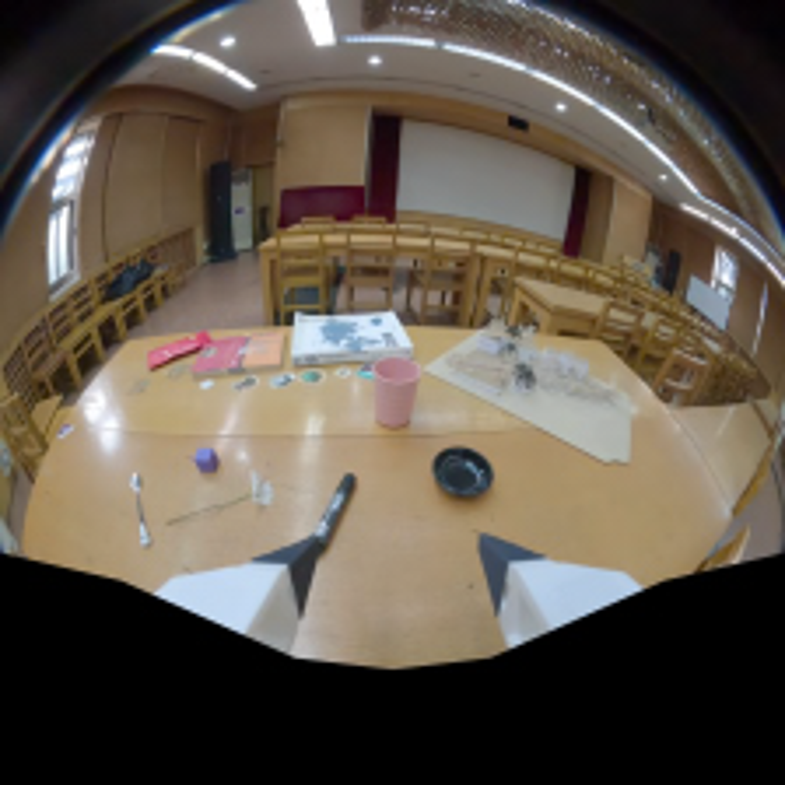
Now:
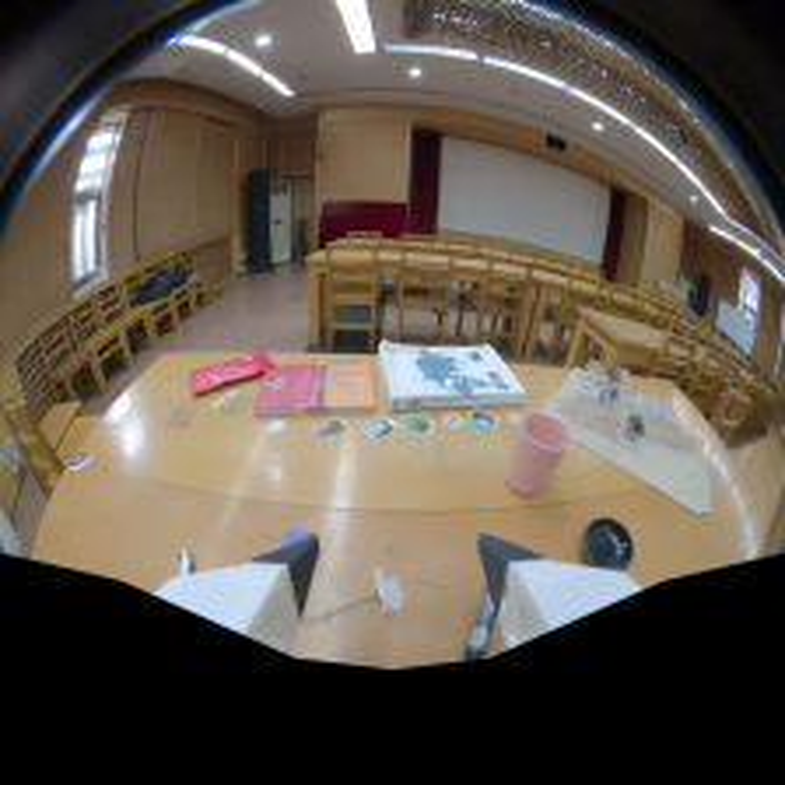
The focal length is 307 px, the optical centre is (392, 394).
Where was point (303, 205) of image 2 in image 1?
[264, 192]
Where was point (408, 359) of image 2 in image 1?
[314, 326]
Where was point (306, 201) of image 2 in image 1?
[267, 189]
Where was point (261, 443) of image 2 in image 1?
[195, 398]
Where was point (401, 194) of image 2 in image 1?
[359, 178]
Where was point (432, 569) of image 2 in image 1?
[298, 477]
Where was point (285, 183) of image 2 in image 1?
[246, 173]
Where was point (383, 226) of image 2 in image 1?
[339, 209]
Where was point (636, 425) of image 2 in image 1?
[525, 373]
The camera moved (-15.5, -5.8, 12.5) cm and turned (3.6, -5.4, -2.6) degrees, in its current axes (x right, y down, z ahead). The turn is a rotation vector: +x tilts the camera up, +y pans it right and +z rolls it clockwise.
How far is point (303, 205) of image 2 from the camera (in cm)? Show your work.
Same point in image 1: (264, 192)
Lens distortion: too large to triangulate
Estimated depth ~ 548.6 cm
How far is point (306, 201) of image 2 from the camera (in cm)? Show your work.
Same point in image 1: (267, 189)
Lens distortion: too large to triangulate
Estimated depth ~ 544.7 cm
